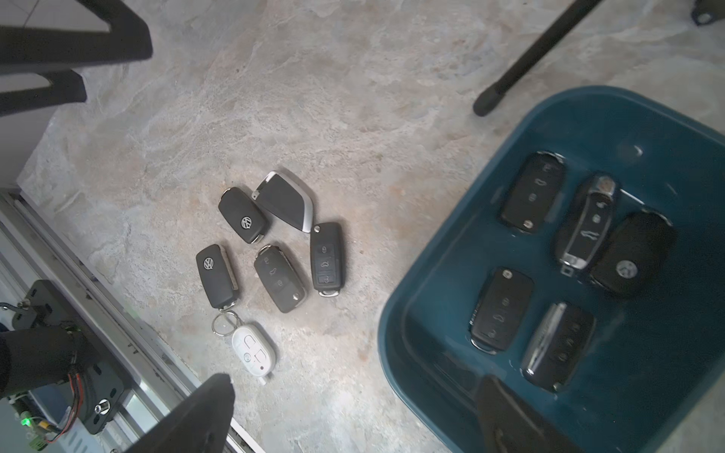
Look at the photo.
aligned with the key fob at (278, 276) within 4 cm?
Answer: No.
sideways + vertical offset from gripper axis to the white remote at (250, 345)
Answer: Go 10.9 cm left and 12.6 cm down.
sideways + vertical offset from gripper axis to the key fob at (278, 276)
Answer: Move the gripper 8.0 cm left and 6.4 cm down.
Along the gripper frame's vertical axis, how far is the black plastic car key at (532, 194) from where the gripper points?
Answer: Jog 2.2 cm up.
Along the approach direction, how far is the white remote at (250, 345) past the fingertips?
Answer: Around 12.8 cm forward.
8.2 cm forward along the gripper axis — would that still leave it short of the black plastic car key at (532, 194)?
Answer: Yes.
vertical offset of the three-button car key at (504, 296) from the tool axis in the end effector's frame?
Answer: You'd move 4.9 cm down.
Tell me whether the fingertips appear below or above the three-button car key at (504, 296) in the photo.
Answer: In the photo, the fingertips are below the three-button car key at (504, 296).
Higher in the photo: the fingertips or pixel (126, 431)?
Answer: In the photo, the fingertips appear higher than pixel (126, 431).
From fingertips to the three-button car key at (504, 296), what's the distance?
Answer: roughly 17.3 cm
